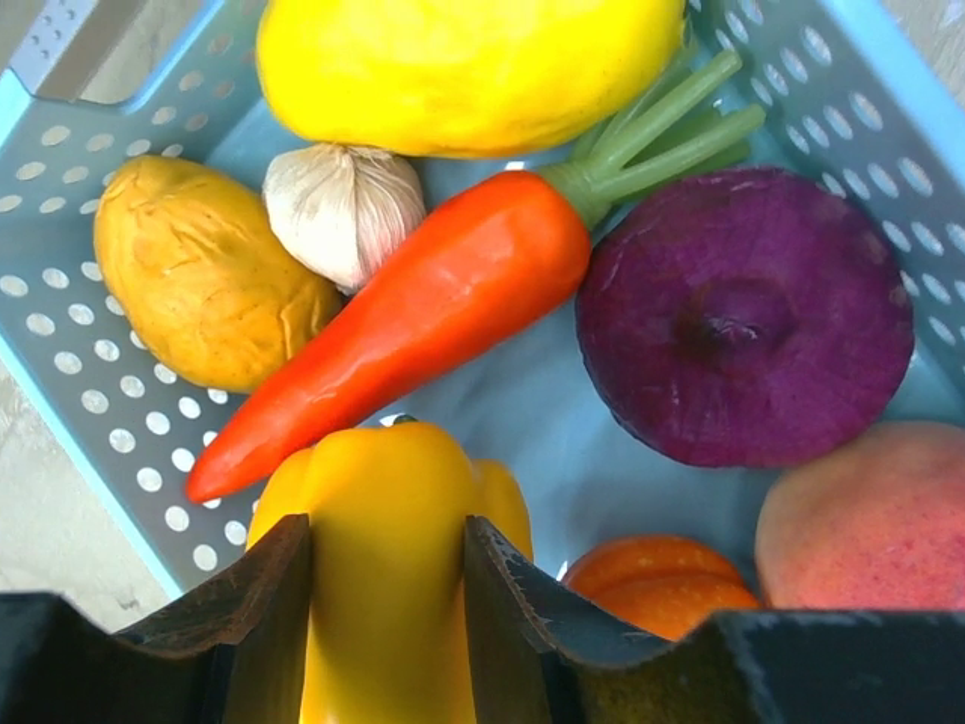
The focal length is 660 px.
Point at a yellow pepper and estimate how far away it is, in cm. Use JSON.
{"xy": [391, 496], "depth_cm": 13.4}
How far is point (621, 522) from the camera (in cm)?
22.3
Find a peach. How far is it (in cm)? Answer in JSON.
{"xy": [911, 522], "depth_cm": 13.4}
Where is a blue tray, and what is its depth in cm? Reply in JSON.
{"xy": [50, 303], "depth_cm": 20.4}
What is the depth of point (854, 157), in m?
0.136
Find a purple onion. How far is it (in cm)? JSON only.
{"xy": [742, 309], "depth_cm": 14.2}
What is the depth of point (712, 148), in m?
0.166
